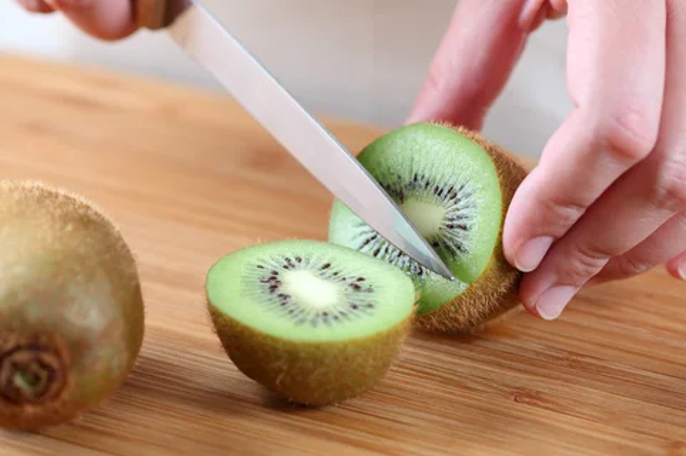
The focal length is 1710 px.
**Question:** I'd like to know the width of the cut kiwi half at pixel (x=310, y=317). (in m)
**Answer:** approx. 0.048 m

**Question:** How far off is the cut kiwi half at pixel (x=310, y=317) from whoever took this picture? (in m)
**Answer:** approx. 0.404 m

